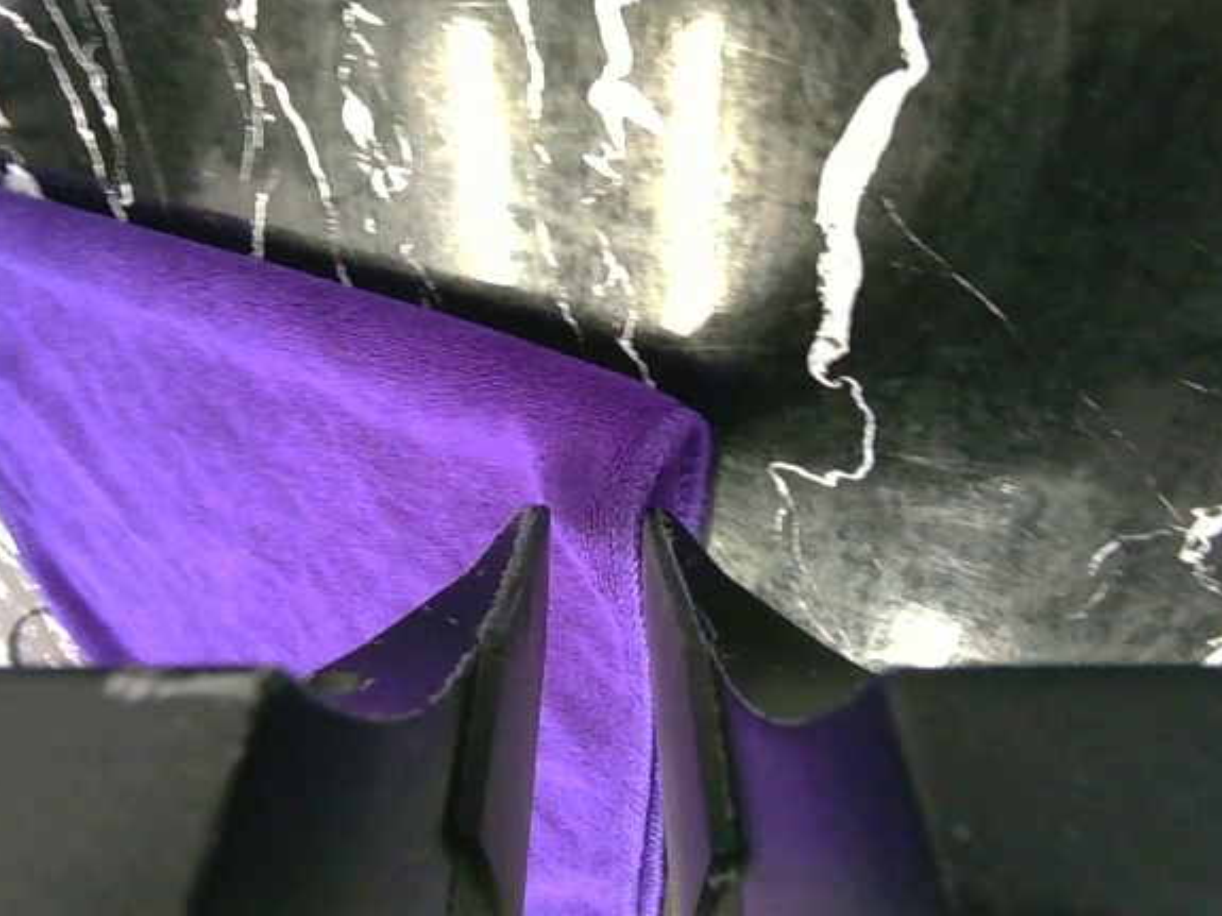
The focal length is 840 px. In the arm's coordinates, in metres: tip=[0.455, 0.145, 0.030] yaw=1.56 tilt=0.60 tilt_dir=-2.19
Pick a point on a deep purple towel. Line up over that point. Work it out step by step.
Deep purple towel: pixel (239, 458)
Where the gripper would land: (595, 521)
Error right in the image ~ -0.123 m
Error up in the image ~ -0.034 m, after correcting for the viewing angle (in raw pixels, the point is above the landing spot)
Image right, in the arm's axes = (cos(yaw), sin(yaw)) = (cos(1.56), sin(1.56)) = (0.011, 1.000)
Image up, in the arm's axes = (-sin(yaw), cos(yaw)) = (-1.000, 0.011)
Move = error right * image right + error up * image up = -0.123 * (0.011, 1.000) + (-0.034) * (-1.000, 0.011) = (0.033, -0.123) m
Goal = tip + move = (0.455, 0.145) + (0.033, -0.123) = (0.488, 0.022) m
Distance to move = sqrt(0.033**2 + (-0.123)**2) = 0.127 m
Lined up before the move (within 0.02 m)? 0.127 >= 0.02, so no
